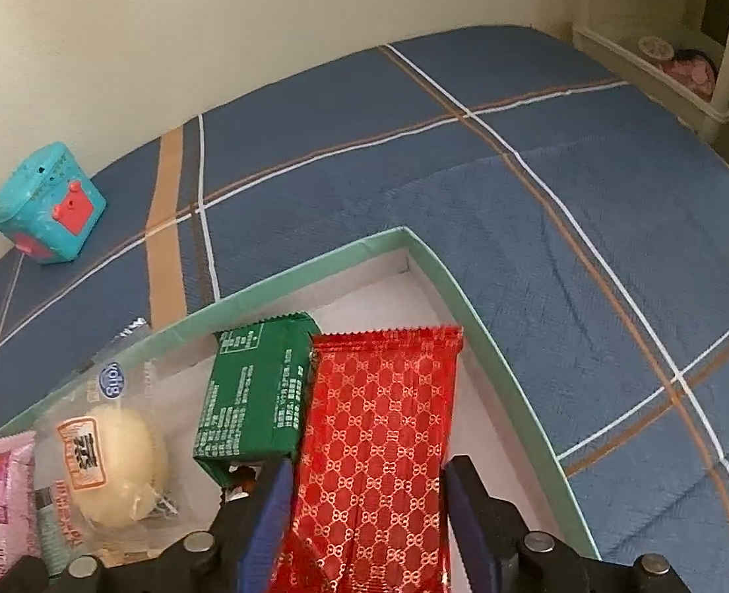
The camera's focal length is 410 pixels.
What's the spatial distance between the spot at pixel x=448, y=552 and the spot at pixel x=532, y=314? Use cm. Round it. 12 centimetres
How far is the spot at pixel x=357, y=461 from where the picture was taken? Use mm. 125 millimetres
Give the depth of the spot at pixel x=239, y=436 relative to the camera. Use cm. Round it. 13 centimetres
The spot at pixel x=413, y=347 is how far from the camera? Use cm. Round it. 15 centimetres
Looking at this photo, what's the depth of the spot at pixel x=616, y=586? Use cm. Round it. 6 centimetres
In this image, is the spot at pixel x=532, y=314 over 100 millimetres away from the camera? yes
